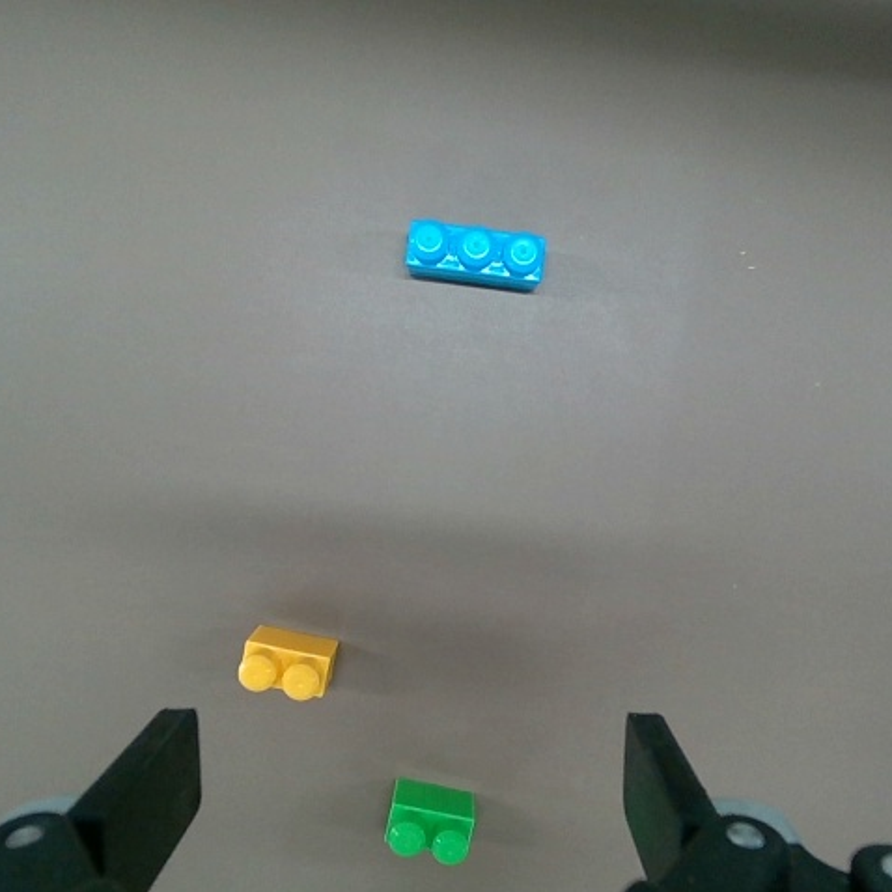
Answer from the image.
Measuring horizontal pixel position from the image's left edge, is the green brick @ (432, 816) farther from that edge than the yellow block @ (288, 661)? yes
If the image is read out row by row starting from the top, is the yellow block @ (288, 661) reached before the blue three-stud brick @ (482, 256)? no
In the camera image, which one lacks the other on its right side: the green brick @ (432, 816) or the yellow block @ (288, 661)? the green brick
